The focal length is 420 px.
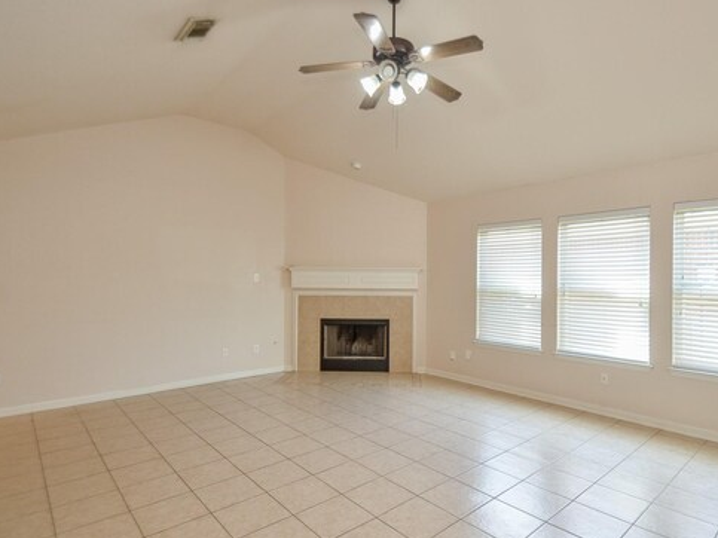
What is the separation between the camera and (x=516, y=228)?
5033 mm

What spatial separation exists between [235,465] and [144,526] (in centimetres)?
81

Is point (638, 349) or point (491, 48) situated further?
point (638, 349)

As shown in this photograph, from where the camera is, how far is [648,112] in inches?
123

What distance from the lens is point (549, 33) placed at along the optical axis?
107 inches

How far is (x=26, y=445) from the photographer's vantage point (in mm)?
3851

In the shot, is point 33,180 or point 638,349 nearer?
point 638,349

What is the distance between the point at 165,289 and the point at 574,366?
4947mm

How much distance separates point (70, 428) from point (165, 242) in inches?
88.8

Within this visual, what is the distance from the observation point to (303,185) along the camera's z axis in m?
6.45

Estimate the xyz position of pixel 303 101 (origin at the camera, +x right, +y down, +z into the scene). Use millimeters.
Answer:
(-562, -1786, 4562)

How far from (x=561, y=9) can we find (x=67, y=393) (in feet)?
19.2

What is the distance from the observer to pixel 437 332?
6.02 meters

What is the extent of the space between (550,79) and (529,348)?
3.04m

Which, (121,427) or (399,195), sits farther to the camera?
(399,195)

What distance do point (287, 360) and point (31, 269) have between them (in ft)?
10.5

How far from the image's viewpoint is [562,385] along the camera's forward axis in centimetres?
452

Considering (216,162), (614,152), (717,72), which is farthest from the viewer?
(216,162)

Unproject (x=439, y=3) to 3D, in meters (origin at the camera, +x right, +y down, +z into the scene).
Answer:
(0.55, -1.78, 2.78)

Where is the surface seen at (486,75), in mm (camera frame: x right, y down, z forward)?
(1030, -1547, 3264)

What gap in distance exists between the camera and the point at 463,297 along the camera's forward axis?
5660 millimetres

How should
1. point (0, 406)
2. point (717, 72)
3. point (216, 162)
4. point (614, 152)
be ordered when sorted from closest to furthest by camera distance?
1. point (717, 72)
2. point (614, 152)
3. point (0, 406)
4. point (216, 162)

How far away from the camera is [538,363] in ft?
15.6
